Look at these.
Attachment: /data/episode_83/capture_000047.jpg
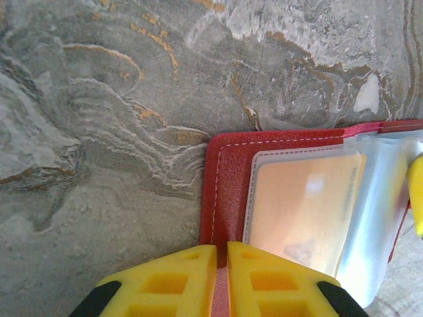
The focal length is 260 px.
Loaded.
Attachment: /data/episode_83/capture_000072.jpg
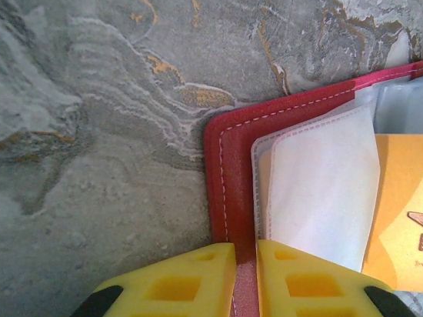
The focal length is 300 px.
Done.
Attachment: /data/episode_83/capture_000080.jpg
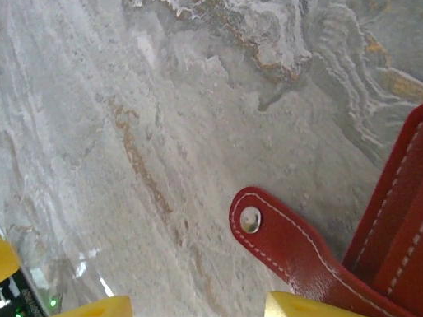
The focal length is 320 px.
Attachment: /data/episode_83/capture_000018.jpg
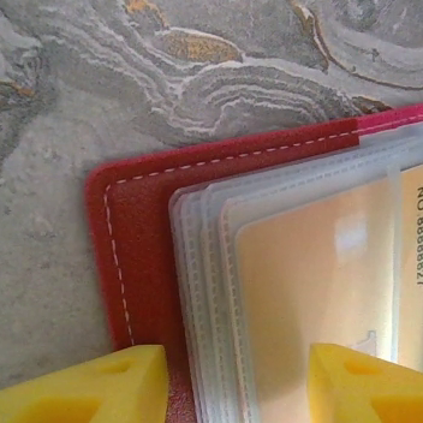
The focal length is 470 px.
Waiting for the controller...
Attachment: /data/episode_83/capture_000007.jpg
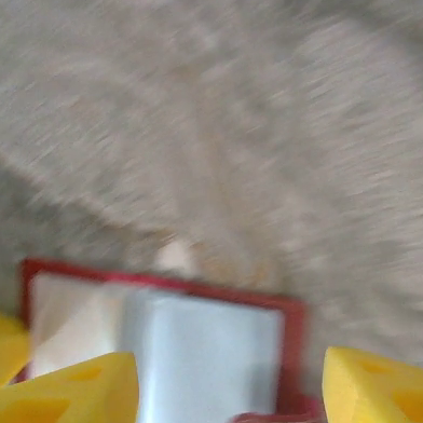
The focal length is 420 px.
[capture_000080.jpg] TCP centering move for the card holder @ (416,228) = right by 4.8 centimeters, up by 3.4 centimeters
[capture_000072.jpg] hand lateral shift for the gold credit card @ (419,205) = right by 7.1 centimeters
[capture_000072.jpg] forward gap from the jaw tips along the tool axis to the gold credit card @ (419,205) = 3.0 centimeters
